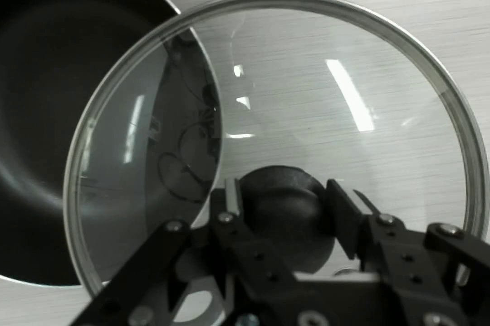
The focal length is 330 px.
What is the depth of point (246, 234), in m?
0.115
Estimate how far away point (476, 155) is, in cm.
18.9
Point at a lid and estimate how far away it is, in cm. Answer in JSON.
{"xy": [335, 96], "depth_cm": 34.1}
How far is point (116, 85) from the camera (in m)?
0.201
